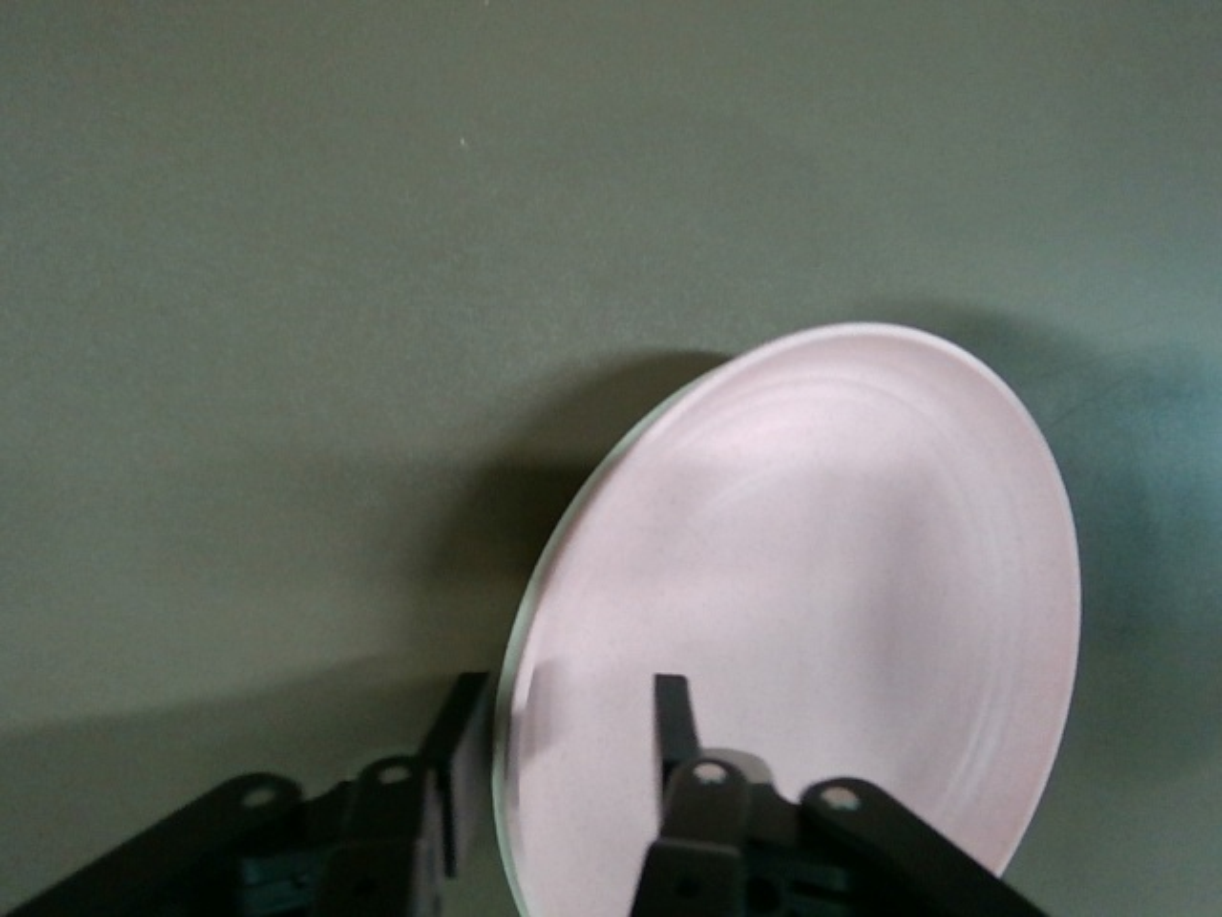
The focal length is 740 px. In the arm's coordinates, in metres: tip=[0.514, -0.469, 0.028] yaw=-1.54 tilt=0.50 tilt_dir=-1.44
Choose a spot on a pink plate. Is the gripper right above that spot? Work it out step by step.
Pink plate: pixel (829, 535)
Spot straight below the gripper: (565, 742)
Offset right in the image ≈ 0.078 m
Offset up in the image ≈ 0.041 m
Image right, in the arm's axes = (cos(yaw), sin(yaw)) = (cos(-1.54), sin(-1.54)) = (0.031, -1.000)
Image up, in the arm's axes = (-sin(yaw), cos(yaw)) = (1.000, 0.031)
Move = offset right · image right + offset up · image up = 0.078 · (0.031, -1.000) + 0.041 · (1.000, 0.031) = (0.043, -0.077) m
New position = tip + move = (0.514, -0.469) + (0.043, -0.077) = (0.557, -0.546) m
Distance to move = √(0.043² + (-0.077)²) = 0.088 m
Lined up (within 0.02 m)? 0.088 ≥ 0.02, so no
